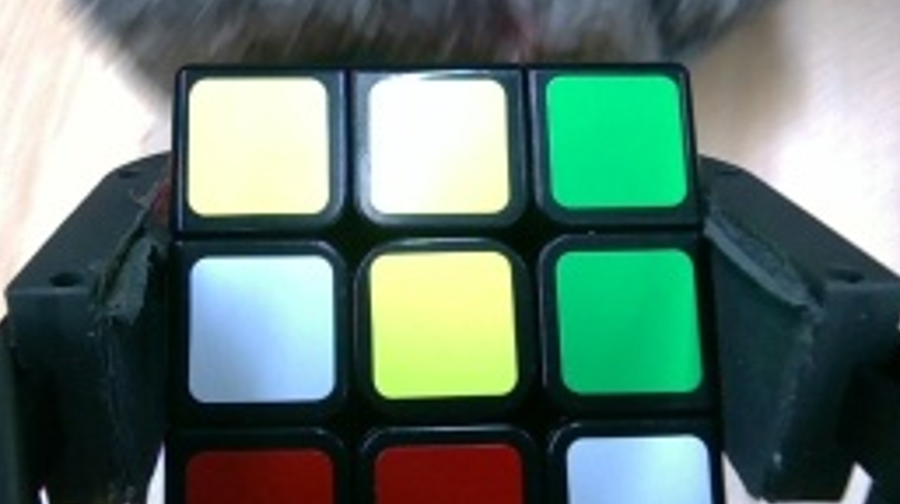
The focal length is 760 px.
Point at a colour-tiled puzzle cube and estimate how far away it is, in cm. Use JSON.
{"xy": [446, 453], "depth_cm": 8.2}
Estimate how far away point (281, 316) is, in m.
0.085
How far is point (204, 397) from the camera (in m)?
0.084
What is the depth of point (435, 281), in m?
0.086
